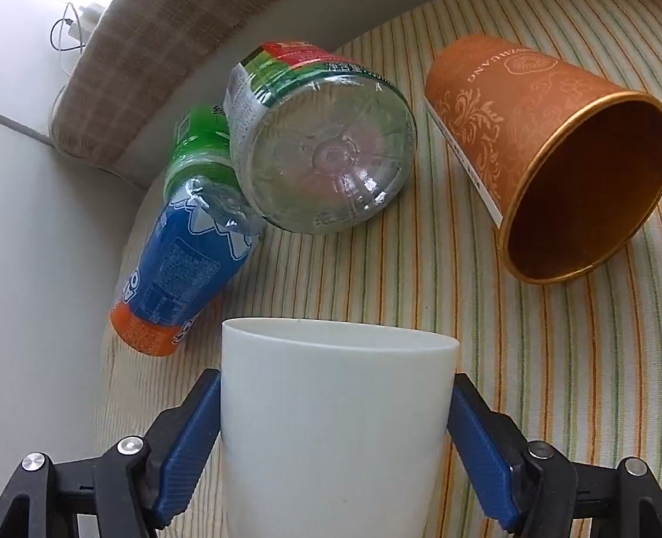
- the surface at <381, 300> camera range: 16.7 cm
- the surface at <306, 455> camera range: 7.5 cm
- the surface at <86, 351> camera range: 44.1 cm
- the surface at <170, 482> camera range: 6.4 cm
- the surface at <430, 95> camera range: 12.9 cm
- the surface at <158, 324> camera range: 22.9 cm
